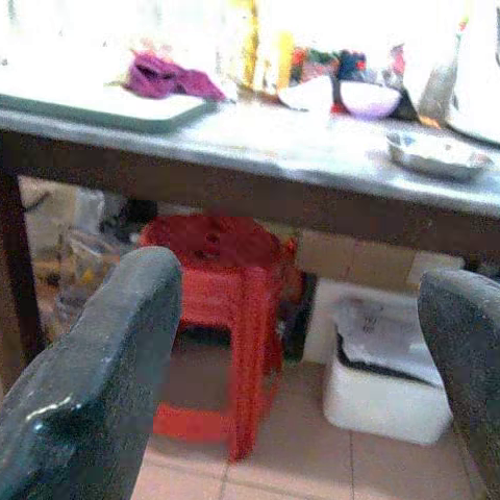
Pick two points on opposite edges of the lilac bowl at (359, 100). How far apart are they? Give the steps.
Real size ≈ 12.8 cm
Opposite edges: (340, 97), (396, 106)
Size in the image = √((396 − 340)² + (106 − 97)²) = 57 px
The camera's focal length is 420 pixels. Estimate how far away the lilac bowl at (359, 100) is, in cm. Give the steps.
Depth = focal length × real size / size in the image = 420 × 12.8 / 57 = 94.3 cm
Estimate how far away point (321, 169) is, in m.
0.533
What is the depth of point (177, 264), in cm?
9.8
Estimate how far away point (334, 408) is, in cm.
102.2
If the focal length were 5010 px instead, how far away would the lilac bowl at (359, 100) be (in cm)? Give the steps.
Depth = focal length × real size / size in the image = 5010 × 12.8 / 57 = 1125.1 cm
